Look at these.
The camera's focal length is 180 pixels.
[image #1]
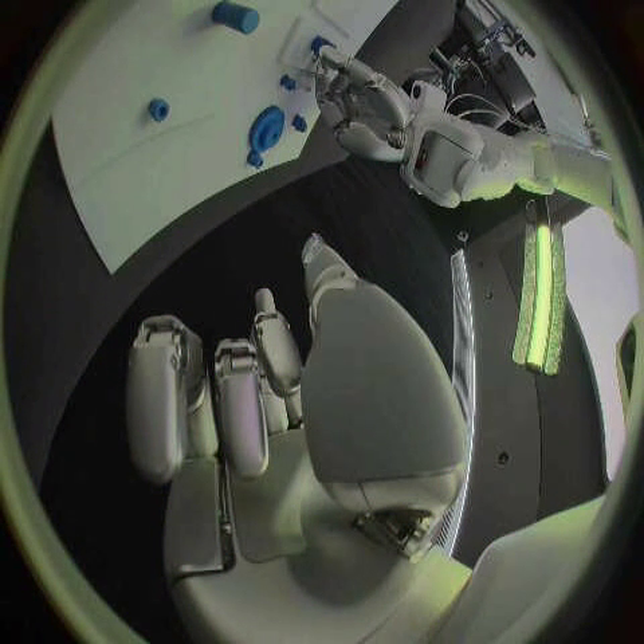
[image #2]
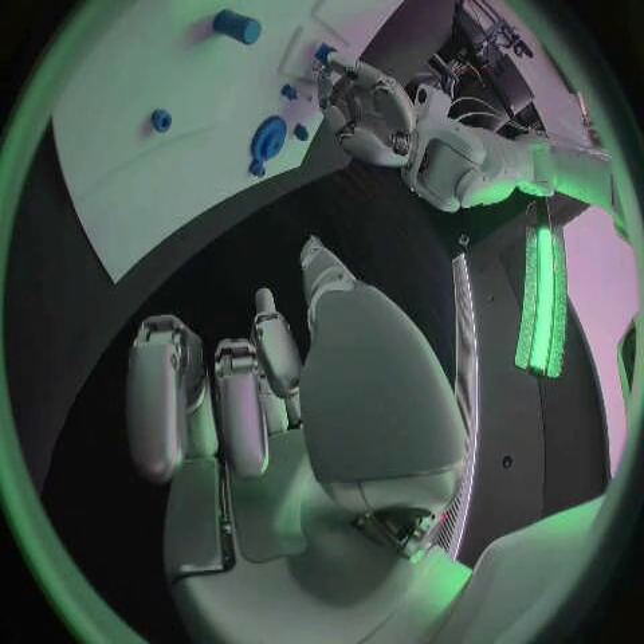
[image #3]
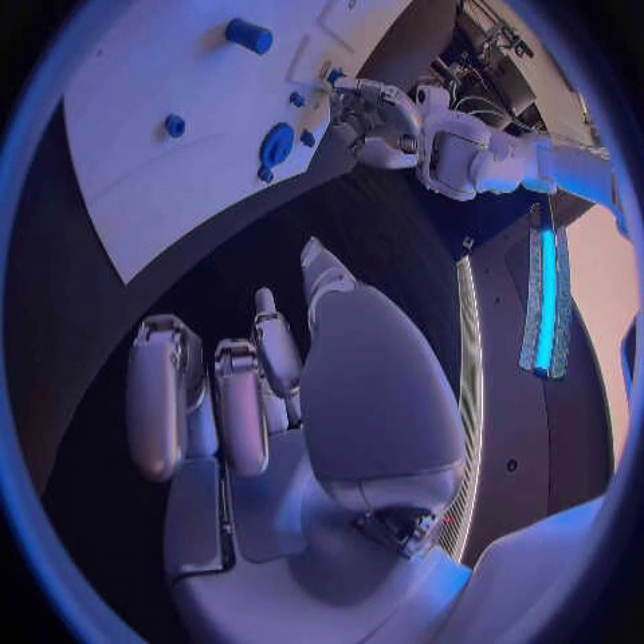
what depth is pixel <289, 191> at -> approx. 401 mm
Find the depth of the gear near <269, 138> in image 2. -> approx. 197 mm
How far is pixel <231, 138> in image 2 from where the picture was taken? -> approx. 159 mm
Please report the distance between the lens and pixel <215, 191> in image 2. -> approx. 206 mm
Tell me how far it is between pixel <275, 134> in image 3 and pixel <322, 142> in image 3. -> approx. 195 mm
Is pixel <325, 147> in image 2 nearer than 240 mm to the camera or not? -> no
